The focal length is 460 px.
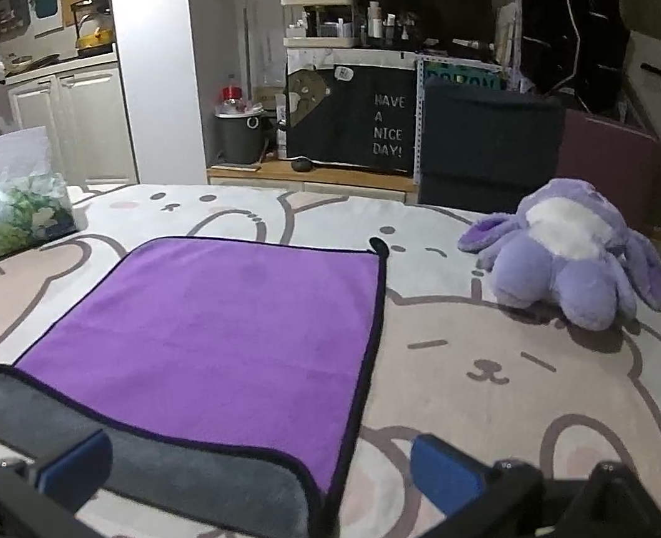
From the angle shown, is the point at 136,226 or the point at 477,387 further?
the point at 136,226

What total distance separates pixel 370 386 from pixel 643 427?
0.24 metres

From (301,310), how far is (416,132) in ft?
5.98

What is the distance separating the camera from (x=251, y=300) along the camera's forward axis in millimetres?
430

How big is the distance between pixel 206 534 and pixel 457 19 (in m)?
2.42

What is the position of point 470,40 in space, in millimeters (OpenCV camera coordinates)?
(714, -1126, 2025)

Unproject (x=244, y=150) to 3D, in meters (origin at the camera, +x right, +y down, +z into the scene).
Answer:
(-0.421, -0.605, 2.284)

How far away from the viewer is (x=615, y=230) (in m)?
0.45

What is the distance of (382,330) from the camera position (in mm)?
403

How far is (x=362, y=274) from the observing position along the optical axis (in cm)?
47.2

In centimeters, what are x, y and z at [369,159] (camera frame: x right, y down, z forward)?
(19.6, -52.7, 218.9)

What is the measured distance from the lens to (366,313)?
0.42 metres

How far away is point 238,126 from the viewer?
2215 millimetres

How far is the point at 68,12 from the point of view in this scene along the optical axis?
7.653 feet

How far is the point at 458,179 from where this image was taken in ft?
3.99

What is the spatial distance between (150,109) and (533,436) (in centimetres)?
235.3

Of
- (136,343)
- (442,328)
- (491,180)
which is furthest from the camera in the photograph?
(491,180)

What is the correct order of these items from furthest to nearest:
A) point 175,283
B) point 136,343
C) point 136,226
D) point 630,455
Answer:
point 136,226, point 175,283, point 136,343, point 630,455

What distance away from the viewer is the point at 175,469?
251 mm

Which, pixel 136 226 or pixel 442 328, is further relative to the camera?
pixel 136 226

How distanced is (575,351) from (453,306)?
127 millimetres

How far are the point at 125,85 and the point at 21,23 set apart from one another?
1394mm

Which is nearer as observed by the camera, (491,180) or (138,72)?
(491,180)
